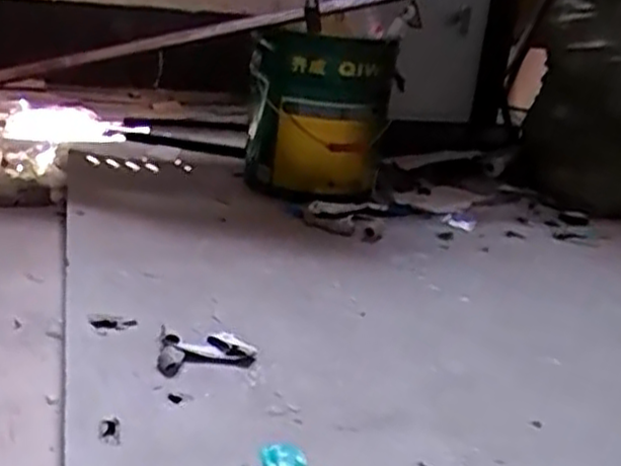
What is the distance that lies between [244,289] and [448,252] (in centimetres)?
44.8

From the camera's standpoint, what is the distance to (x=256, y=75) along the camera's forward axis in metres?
1.509

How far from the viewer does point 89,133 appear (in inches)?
74.94

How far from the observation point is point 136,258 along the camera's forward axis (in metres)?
1.155

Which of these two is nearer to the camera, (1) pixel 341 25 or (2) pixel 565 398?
(2) pixel 565 398

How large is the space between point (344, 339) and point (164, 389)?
292 millimetres

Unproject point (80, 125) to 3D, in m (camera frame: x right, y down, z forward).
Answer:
(-0.571, -0.268, 1.905)

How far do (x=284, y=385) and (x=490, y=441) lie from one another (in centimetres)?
22.4

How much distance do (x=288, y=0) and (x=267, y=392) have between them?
146.9cm

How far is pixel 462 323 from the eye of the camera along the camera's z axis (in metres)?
1.094

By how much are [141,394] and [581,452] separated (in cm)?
45.3

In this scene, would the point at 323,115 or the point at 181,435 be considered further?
the point at 323,115

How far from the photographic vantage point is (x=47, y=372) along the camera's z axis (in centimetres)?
83.0

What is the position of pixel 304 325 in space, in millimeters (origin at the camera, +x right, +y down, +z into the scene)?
(-8, 122, 1019)

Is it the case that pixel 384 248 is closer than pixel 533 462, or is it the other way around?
pixel 533 462

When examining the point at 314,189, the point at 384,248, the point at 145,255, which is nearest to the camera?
the point at 145,255

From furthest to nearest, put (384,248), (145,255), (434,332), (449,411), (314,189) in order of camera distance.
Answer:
(314,189), (384,248), (145,255), (434,332), (449,411)

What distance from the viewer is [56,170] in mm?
1509

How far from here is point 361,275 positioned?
4.087 feet

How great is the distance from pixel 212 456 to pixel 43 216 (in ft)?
2.379

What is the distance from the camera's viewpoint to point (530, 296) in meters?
1.251

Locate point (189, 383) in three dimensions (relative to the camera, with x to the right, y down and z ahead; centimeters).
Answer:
(-13.0, 16.2, 83.2)

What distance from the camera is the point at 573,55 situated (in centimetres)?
164.6
